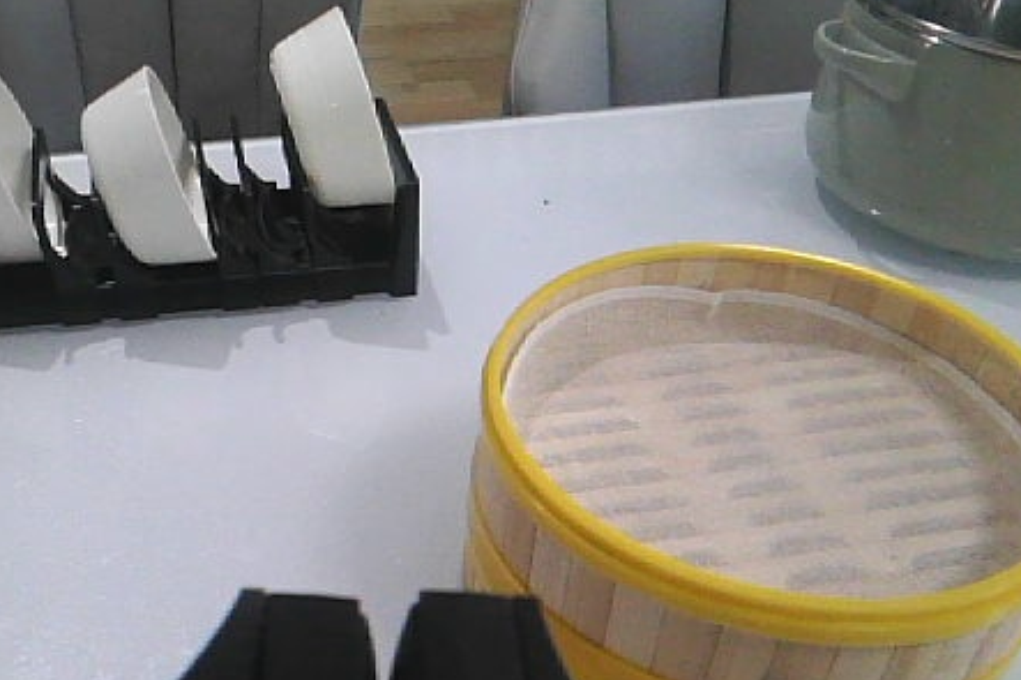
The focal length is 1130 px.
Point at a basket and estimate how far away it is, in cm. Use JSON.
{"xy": [784, 489], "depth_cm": 44.1}
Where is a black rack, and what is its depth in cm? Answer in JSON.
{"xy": [286, 252], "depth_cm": 70.8}
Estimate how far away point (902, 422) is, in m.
0.470
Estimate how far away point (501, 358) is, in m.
0.441
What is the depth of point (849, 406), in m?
0.479
